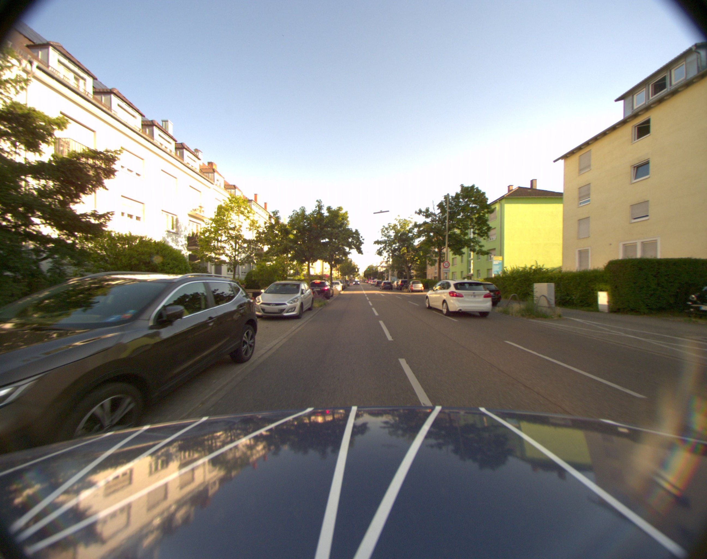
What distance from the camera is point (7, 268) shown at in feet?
18.6

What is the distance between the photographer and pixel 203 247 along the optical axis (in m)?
19.0

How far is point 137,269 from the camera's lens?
11665mm

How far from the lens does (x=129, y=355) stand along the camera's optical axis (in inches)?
89.6

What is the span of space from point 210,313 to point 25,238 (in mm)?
6505

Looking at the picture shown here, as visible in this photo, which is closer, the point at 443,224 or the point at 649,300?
the point at 649,300

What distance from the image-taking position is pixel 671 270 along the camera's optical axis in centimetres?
979

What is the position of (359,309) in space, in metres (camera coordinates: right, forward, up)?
(0.27, 13.70, -1.51)

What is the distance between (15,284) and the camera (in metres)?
6.09

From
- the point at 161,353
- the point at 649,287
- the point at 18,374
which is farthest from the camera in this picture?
the point at 649,287

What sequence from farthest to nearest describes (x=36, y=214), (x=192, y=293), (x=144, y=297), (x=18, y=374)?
(x=36, y=214)
(x=192, y=293)
(x=144, y=297)
(x=18, y=374)

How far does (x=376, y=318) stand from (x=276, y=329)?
4.12 m

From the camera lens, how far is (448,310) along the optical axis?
10.1 m

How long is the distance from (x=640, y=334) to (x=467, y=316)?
4.76 metres

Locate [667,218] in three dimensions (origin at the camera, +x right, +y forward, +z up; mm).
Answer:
(18737, 14904, 3813)

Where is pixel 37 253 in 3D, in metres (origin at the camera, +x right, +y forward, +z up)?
(-9.02, 7.05, 0.81)

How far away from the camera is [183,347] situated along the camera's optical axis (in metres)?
2.89

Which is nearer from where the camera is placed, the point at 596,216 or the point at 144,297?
the point at 144,297

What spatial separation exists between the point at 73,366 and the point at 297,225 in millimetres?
12435

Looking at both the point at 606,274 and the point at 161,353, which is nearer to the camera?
the point at 161,353

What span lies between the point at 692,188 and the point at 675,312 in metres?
9.23

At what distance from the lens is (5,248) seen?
17.3ft

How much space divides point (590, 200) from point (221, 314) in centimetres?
2713
